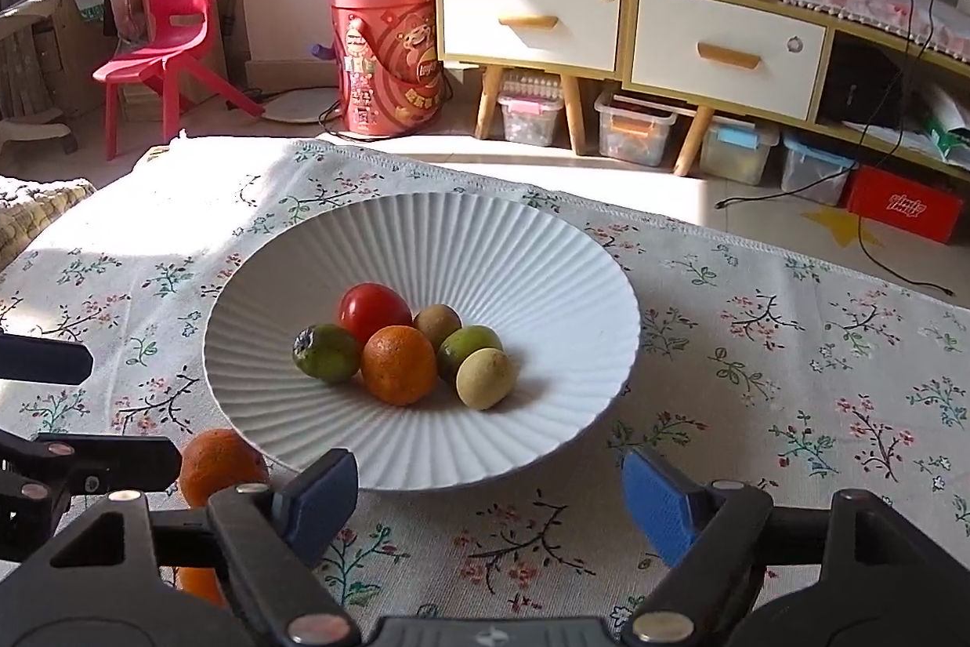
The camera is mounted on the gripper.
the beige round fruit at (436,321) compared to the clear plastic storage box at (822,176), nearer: The beige round fruit
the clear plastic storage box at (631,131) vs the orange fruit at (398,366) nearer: The orange fruit
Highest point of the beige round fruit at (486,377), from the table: 40 mm
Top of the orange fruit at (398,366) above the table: 40 mm
